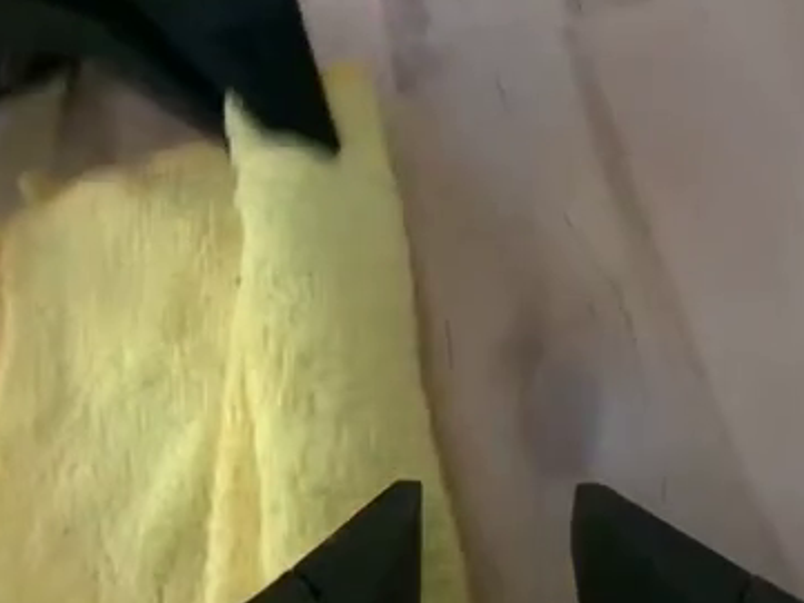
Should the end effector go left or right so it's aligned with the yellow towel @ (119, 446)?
Left
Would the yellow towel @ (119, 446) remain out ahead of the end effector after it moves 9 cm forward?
Nope
